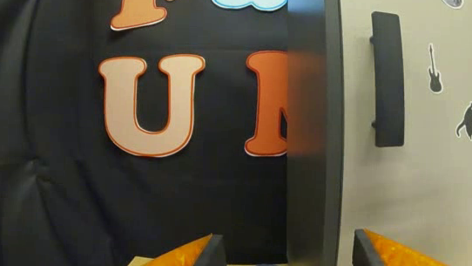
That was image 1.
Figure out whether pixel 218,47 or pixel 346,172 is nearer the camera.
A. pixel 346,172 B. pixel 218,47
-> A.
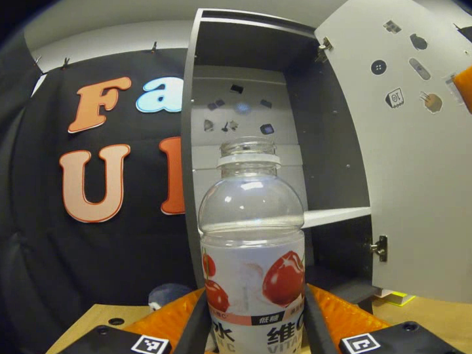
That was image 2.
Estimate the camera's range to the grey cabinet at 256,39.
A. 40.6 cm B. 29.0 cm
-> A.
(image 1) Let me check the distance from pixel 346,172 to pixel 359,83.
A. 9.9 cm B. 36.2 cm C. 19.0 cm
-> A.
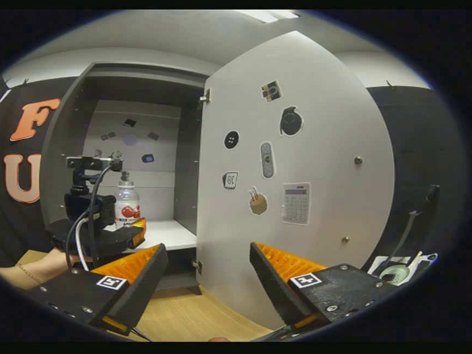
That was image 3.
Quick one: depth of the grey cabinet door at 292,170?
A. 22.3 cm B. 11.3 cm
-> A.
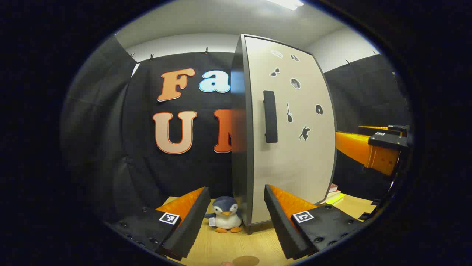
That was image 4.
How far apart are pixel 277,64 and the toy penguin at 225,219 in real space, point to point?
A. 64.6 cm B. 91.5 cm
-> A.
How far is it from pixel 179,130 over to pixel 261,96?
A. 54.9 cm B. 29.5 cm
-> A.
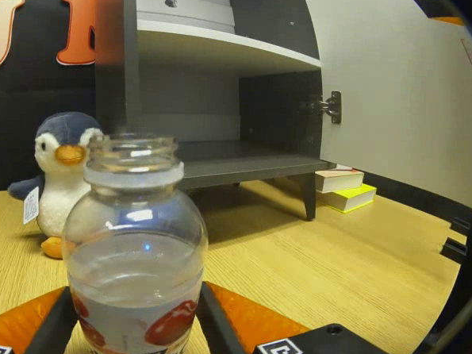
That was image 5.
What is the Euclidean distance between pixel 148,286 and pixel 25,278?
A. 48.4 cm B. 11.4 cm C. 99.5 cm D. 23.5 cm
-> D.
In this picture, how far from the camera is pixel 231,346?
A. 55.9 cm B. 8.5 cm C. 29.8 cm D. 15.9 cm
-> B.
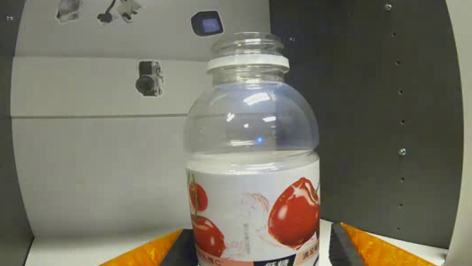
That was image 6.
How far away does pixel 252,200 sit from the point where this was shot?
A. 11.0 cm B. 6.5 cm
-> A.
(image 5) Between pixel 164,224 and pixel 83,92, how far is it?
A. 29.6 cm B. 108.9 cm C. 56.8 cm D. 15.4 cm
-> C.
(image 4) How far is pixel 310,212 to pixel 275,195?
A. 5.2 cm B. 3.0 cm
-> A.
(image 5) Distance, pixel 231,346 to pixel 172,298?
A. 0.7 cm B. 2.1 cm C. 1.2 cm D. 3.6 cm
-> D.
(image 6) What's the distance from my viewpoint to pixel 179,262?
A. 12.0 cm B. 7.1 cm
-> A.
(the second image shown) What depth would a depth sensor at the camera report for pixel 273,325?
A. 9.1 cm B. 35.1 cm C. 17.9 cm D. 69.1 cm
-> A.
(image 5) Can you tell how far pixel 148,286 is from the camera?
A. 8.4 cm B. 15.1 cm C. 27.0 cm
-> A.
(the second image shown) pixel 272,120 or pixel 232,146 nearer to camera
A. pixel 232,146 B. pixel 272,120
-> A.
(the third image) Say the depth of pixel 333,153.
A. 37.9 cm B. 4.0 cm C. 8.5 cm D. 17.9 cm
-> D.
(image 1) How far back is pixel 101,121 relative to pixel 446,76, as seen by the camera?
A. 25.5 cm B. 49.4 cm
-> B.
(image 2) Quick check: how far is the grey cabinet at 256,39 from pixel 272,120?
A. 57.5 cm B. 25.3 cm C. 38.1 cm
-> B.
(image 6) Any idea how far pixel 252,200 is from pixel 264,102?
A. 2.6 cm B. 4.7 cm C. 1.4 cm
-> B.
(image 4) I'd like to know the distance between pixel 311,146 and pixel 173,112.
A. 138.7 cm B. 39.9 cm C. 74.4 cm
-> C.
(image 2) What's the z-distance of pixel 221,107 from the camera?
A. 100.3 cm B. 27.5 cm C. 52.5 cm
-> C.
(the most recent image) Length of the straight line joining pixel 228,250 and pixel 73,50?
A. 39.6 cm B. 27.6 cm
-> B.
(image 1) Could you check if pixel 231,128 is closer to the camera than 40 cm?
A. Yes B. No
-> B.
